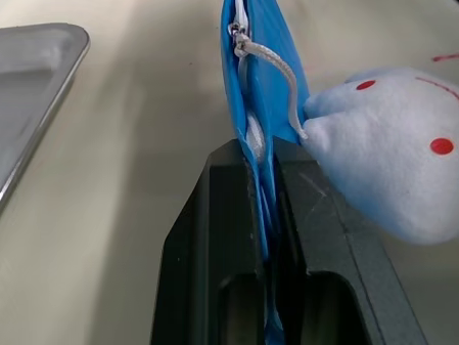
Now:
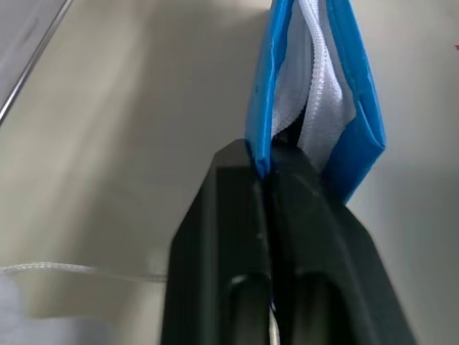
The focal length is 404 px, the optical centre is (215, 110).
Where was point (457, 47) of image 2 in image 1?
[434, 59]
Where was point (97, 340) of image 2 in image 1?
out of view
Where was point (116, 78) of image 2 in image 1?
[103, 153]
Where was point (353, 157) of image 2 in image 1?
on the gripper
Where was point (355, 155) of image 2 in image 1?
on the gripper
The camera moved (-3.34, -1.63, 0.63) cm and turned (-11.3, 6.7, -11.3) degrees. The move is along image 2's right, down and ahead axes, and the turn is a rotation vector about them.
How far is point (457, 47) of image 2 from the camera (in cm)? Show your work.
Match in image 1: (434, 59)
Lens distortion: small
With the camera's turn undone = (434, 59) rotated by (11.3, -6.7, 11.3) degrees = (396, 20)
Parallax in x = 396 - 457 = -61 px
Pixels from centre = 396 - 215 = 181 px
Depth = (focal length * move right - pixels from centre * move ahead) / parallax = (404 * (-3.34) - 181 * 0.63) / (-61) = (-1349.36 - 114.03) / (-61) = -1463.39 / (-61) = 24.0 cm
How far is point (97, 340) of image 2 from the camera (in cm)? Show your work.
Match in image 1: out of view, so can't triangulate
Depth by eye: about 11.8 cm
